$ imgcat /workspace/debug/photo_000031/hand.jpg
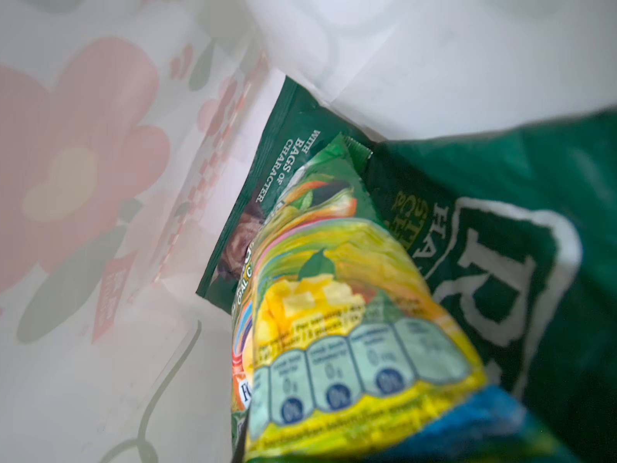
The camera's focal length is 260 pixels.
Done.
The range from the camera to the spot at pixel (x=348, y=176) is 12 centimeters.
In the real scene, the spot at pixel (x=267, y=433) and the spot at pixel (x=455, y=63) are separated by 10 centimeters, point to point.
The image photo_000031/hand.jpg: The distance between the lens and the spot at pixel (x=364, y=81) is 11 centimeters.
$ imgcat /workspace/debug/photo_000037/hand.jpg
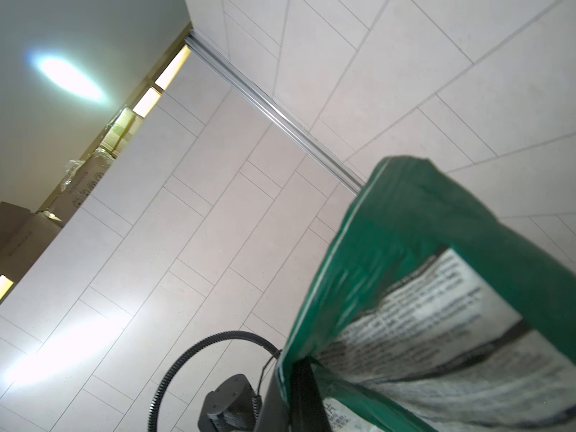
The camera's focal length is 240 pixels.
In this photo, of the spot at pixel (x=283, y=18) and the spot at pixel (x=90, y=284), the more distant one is the spot at pixel (x=90, y=284).
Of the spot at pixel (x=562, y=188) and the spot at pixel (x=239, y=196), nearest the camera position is the spot at pixel (x=562, y=188).
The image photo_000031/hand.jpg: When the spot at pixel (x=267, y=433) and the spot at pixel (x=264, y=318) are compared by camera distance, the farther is the spot at pixel (x=264, y=318).
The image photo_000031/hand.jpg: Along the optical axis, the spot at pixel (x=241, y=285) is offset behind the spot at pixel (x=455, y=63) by 5 centimeters.
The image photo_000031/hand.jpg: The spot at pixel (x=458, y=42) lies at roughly 7 centimeters from the camera.
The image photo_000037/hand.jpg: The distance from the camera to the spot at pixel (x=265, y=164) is 69 centimeters.
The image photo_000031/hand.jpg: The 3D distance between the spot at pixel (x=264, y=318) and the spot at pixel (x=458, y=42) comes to 9 centimeters.
